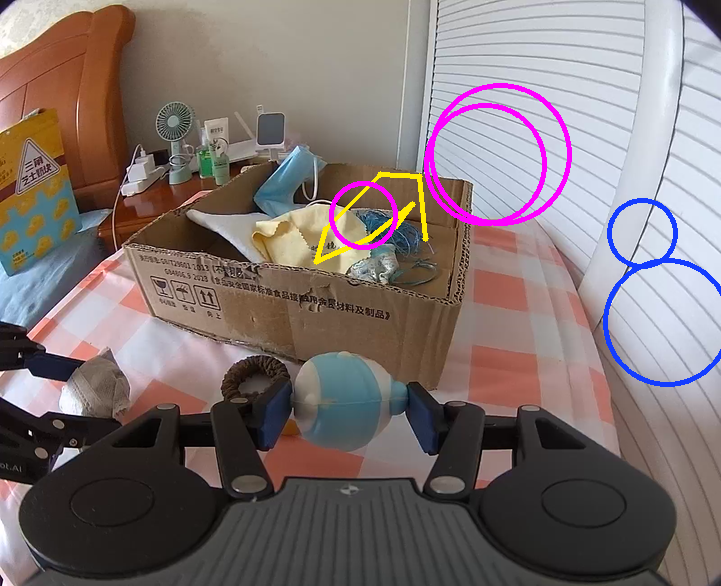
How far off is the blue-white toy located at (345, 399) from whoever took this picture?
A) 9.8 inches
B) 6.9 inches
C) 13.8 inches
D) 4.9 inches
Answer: D
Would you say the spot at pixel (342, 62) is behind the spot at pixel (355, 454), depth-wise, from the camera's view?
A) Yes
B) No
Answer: A
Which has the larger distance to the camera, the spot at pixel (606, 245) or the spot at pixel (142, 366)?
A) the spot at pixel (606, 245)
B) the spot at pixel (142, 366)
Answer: A
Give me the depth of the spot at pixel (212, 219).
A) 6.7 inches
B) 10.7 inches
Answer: B
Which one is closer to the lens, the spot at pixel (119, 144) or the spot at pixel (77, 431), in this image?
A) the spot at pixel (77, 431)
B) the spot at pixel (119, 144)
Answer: A
